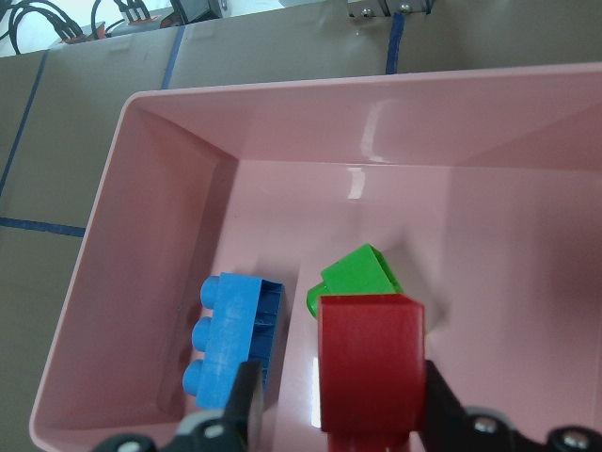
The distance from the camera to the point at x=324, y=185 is three hundred forty-five millimetres.
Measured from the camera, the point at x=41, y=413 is two hundred eighty-one millimetres away.
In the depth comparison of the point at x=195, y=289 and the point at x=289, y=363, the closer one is the point at x=289, y=363.
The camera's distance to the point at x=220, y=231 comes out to three hundred eighty millimetres.
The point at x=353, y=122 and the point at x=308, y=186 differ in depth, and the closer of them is the point at x=353, y=122.
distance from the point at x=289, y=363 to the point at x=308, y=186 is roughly one hundred thirty-six millimetres
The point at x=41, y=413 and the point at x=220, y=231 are one hundred eighty-one millimetres apart.
